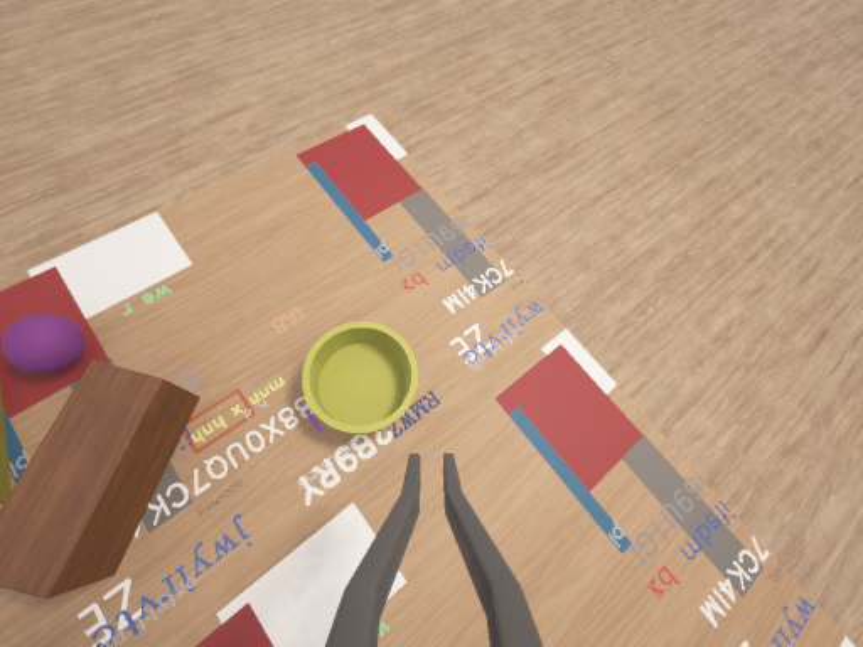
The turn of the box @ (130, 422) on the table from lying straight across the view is 76 deg.
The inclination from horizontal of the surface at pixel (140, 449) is 90 deg.
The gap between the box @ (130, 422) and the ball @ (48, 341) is 3.8 cm.
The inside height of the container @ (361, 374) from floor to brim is 2.8 cm.
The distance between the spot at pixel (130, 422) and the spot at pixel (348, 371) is 13.0 cm.
